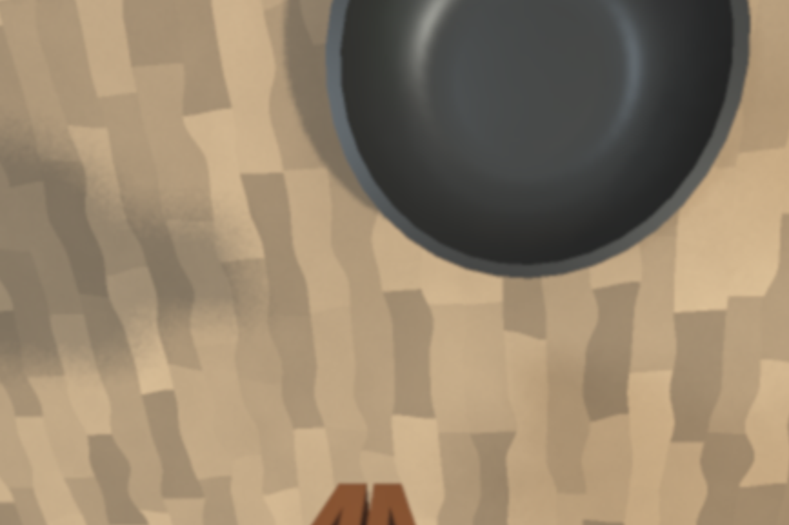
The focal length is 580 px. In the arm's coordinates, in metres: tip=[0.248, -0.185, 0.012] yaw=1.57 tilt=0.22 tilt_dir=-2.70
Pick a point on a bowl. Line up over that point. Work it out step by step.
Bowl: pixel (533, 118)
Going straight down, the gripper lands at: (427, 348)
Error right in the picture ≈ 0.025 m
Error up in the picture ≈ 0.058 m
Picture right, in the arm's axes = (cos(yaw), sin(yaw)) = (cos(1.57), sin(1.57)) = (0.001, 1.000)
Picture up, in the arm's axes = (-sin(yaw), cos(yaw)) = (-1.000, 0.001)
Move = error right × picture right + error up × picture up = 0.025 × (0.001, 1.000) + 0.058 × (-1.000, 0.001) = (-0.058, 0.025) m
Goal = tip + move = (0.248, -0.185) + (-0.058, 0.025) = (0.190, -0.160) m
Length of the move = √((-0.058)² + 0.025²) = 0.063 m
Lined up already (within 0.02 m)? 0.063 ≥ 0.02, so no
